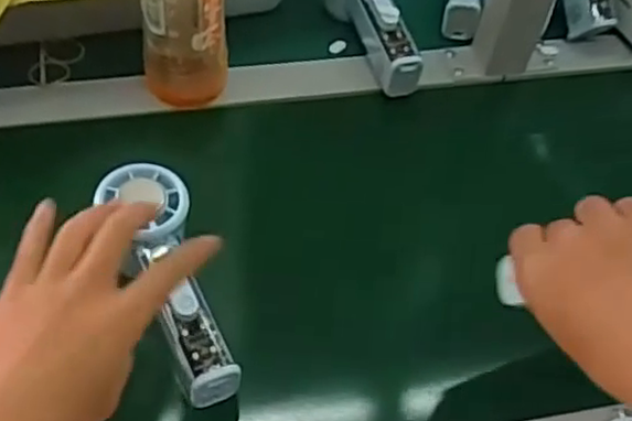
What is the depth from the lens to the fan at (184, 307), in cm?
45.3
